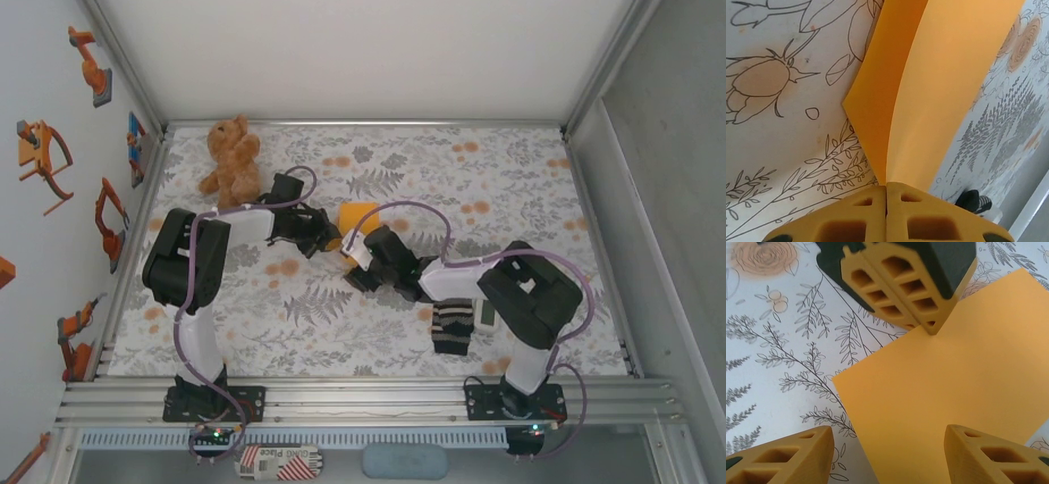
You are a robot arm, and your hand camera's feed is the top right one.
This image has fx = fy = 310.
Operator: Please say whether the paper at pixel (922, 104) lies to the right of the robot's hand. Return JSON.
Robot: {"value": true}
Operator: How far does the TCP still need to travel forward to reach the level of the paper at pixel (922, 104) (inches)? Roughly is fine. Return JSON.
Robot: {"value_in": 1}
